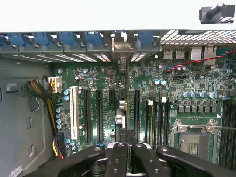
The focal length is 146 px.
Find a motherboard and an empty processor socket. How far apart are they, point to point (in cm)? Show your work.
Motherboard: at (184, 85), depth ~ 23.2 cm
Empty processor socket: at (194, 138), depth ~ 23.8 cm
Offset across the image ~ 9.1 cm
Depth offset = 23.8 - 23.2 = 0.6 cm
Total distance = sqrt(offset across the image**2 + depth offset**2) = sqrt(9.1**2 + 0.6**2) = 9.1 cm
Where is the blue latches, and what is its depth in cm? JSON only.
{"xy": [66, 36], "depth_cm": 11.1}
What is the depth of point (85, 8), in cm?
8.1
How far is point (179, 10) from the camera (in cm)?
8.0
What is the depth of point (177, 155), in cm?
9.5
